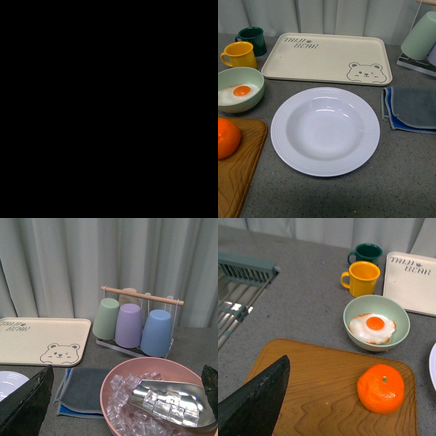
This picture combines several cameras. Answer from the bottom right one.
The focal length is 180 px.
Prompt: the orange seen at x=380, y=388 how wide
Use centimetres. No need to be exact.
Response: about 7 centimetres

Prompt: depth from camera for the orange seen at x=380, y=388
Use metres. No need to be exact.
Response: about 0.27 metres

